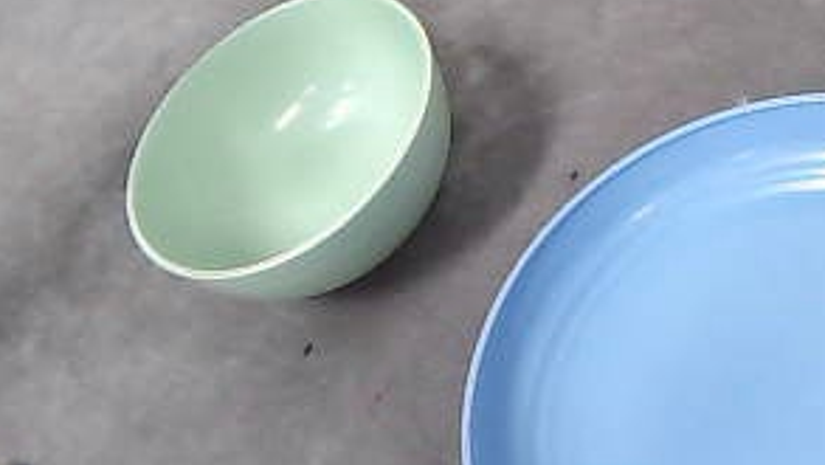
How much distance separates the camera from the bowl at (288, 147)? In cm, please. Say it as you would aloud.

fifty-five centimetres

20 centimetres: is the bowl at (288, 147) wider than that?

nope

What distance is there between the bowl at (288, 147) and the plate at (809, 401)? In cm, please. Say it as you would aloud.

twenty-six centimetres

